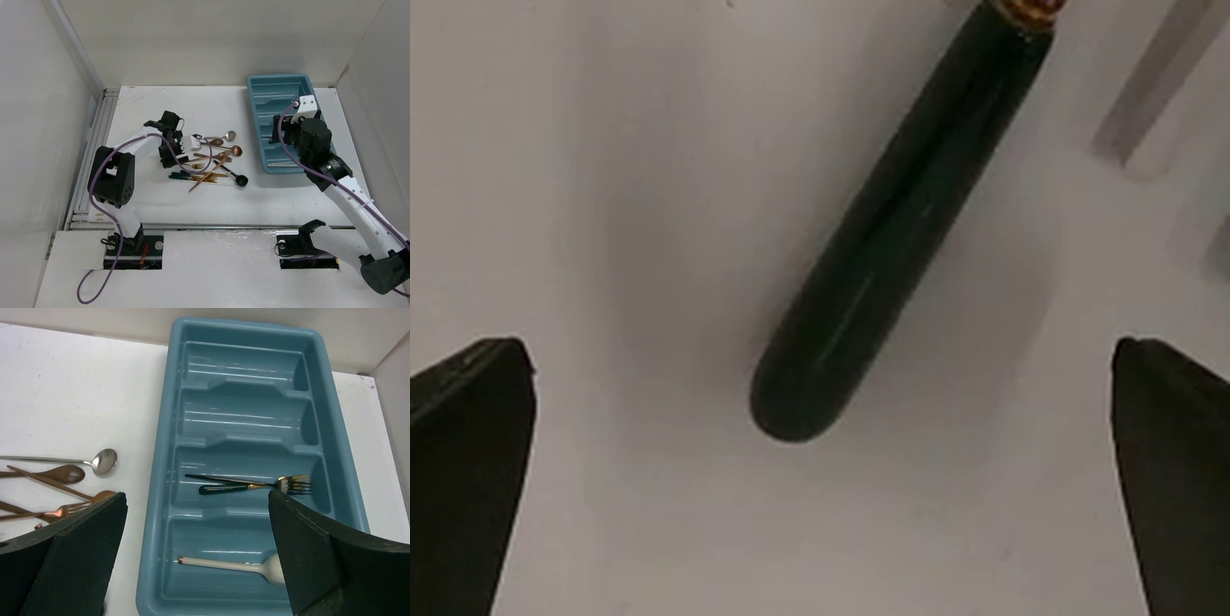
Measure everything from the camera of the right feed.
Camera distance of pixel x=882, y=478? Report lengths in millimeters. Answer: Approx. 208 millimeters
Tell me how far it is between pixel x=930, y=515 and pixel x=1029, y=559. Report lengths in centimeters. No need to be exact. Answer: Approx. 2 centimeters
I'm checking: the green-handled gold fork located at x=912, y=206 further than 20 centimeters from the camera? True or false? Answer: False
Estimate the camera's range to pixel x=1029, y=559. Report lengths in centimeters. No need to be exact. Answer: Approx. 22 centimeters
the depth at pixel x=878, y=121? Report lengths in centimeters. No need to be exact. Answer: Approx. 16 centimeters
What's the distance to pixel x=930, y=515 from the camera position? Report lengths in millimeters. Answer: Approx. 212 millimeters
